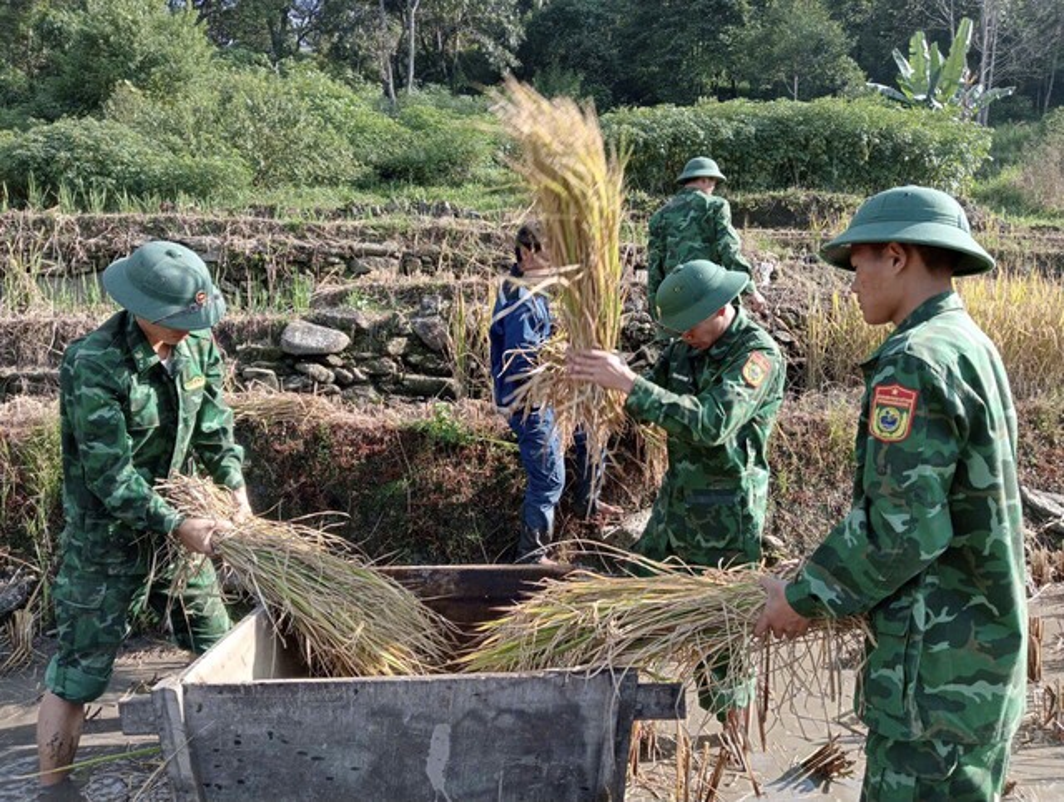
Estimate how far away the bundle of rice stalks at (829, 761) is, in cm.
320.2
